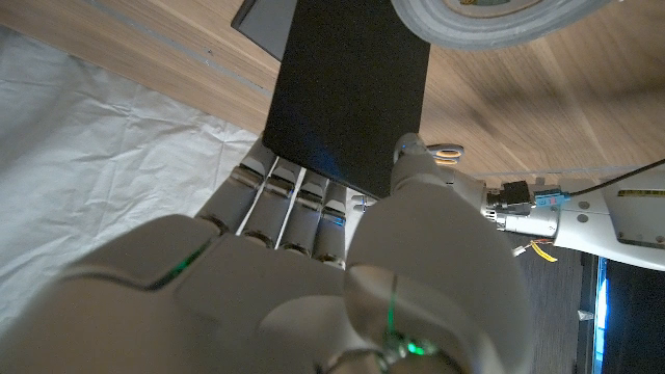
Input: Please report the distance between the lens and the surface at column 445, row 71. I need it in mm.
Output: ~280 mm
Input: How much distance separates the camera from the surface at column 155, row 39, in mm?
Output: ~365 mm
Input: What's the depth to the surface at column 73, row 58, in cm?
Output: ~49.3 cm
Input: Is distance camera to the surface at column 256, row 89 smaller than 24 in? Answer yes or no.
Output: Yes
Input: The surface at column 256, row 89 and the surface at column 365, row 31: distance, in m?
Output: ~0.345 m
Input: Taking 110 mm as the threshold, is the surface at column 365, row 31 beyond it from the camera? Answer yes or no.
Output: Yes
